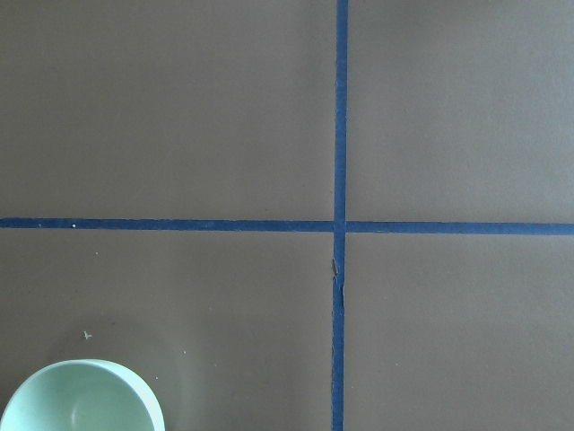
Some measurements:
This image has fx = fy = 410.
[request] Compute the norm of the vector from the spot at pixel (83, 251) to the spot at pixel (162, 27). (in centimetres)
[reply] approximately 23.0 cm
[request] Compute the norm of the vector from the spot at pixel (317, 154) to the spot at pixel (431, 34). (in centimetres)
[reply] approximately 15.0 cm
[request] Compute the norm of the vector from the spot at pixel (442, 362) to the spot at pixel (23, 180). (in centimetres)
[reply] approximately 42.7 cm
[request] What's the camera depth reading for the spot at pixel (162, 27), in centimetres?
[reply] approximately 40.4 cm
